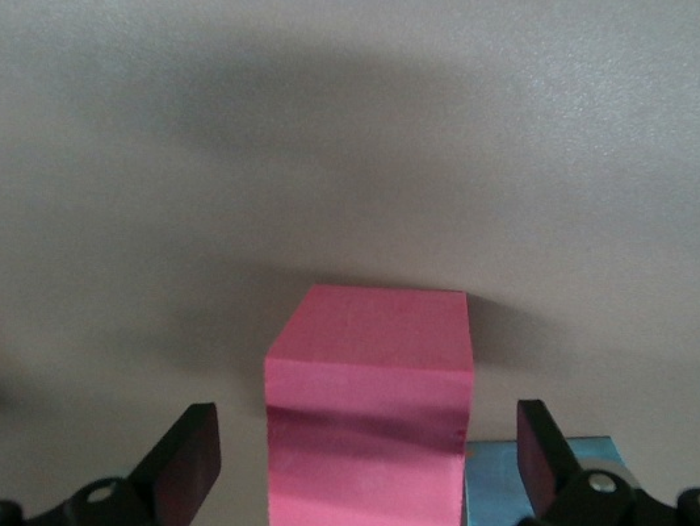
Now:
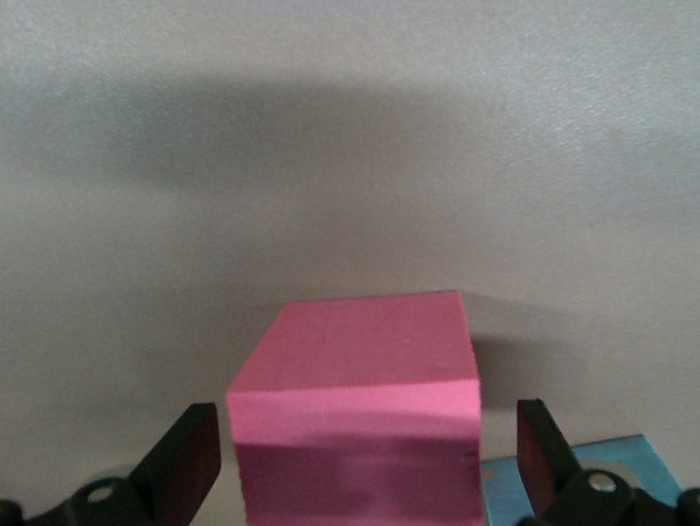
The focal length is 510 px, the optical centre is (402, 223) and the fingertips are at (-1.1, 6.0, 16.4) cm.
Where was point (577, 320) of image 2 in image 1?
[565, 330]
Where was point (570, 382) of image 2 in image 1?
[552, 382]
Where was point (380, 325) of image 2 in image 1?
[394, 315]
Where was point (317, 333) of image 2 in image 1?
[339, 315]
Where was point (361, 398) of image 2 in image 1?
[376, 376]
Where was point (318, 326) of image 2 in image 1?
[340, 309]
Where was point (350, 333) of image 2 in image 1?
[367, 316]
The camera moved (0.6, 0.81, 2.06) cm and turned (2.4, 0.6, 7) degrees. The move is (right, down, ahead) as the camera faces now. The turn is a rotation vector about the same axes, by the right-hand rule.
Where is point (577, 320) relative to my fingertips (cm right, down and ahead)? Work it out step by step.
Same point in image 1: (565, 330)
Lens distortion: small, but the point shifts too little to triangulate reliably
Depth by eye ~ 17.1 cm
Right of the camera = (x - centre x) * depth / focal length = (577 - 402) * 17.1 / 510 = 5.9 cm
Down from the camera = (y - centre y) * depth / focal length = (320 - 223) * 17.1 / 510 = 3.3 cm
From the fingertips = (right, down, depth) - fingertips = (5.9, 3.3, 17.1) - (-1.1, 6.0, 16.4) = (7.0, -2.7, 0.7) cm
Would the fingertips close on that exact spot? no
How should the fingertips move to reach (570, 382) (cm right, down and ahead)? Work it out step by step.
Same point in image 1: (552, 382)
Lens distortion: small
Without the rotation = (552, 382) rotated by (-2.4, -0.6, -7) degrees = (568, 386)
Parallax in y = 386 - 382 = 4 px, too small to triangulate
Depth by eye ~ 17.6 cm
Right of the camera = (x - centre x) * depth / focal length = (570 - 402) * 17.6 / 510 = 5.8 cm
Down from the camera = (y - centre y) * depth / focal length = (382 - 223) * 17.6 / 510 = 5.5 cm
From the fingertips = (right, down, depth) - fingertips = (5.8, 5.5, 17.6) - (-1.1, 6.0, 16.4) = (6.9, -0.5, 1.2) cm
Would the fingertips close on that exact spot? no
